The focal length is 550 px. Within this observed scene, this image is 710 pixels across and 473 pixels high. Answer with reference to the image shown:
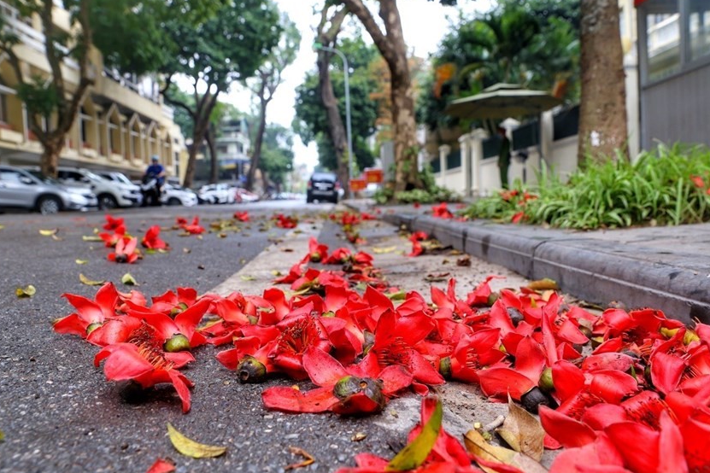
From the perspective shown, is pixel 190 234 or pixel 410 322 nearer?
pixel 410 322

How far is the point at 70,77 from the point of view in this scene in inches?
924

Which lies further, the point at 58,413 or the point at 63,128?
the point at 63,128

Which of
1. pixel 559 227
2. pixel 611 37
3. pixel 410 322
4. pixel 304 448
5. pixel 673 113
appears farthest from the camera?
pixel 673 113

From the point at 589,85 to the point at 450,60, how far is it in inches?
655

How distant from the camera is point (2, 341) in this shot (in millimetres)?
1599

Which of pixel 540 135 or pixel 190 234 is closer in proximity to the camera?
pixel 190 234

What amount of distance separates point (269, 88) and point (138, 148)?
9.19 metres

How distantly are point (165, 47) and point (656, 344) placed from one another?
21478 millimetres

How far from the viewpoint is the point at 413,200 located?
10850mm

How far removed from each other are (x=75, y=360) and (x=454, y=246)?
3583 mm

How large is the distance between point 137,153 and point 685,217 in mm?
33195

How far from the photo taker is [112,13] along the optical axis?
1593cm

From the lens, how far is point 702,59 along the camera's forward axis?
21.1 feet

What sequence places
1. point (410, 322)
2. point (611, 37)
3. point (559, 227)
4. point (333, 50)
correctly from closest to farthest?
point (410, 322) < point (559, 227) < point (611, 37) < point (333, 50)

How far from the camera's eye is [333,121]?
21437mm

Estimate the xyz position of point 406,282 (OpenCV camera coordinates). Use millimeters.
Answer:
(286, 255, 3037)

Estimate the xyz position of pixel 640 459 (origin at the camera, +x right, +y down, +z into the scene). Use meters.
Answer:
(0.41, 0.32, 0.77)

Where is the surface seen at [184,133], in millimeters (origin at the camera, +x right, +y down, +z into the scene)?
(-18286, -11074, 58803)

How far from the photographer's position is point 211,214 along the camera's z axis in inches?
460

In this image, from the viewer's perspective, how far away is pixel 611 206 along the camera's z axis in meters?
4.04

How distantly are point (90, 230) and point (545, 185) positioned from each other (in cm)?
516

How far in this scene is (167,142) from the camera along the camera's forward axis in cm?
3852
